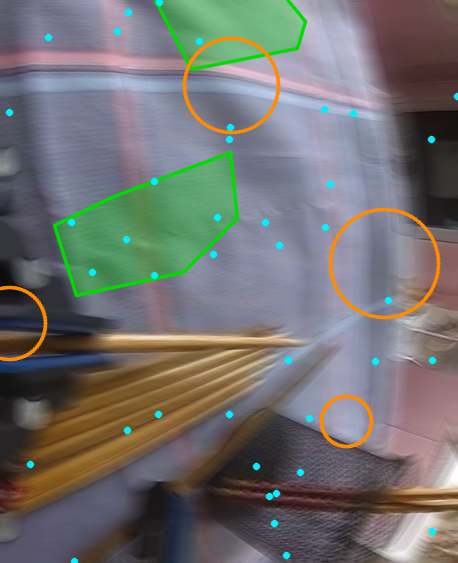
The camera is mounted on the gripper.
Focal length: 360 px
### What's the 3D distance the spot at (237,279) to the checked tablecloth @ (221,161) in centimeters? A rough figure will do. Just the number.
6

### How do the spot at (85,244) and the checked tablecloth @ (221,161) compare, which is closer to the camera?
spot at (85,244)

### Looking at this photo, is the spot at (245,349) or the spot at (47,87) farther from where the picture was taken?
spot at (245,349)

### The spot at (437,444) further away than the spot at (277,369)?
yes

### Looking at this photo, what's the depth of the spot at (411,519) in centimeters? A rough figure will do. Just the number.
60

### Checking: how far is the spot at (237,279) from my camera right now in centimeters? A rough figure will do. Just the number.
19

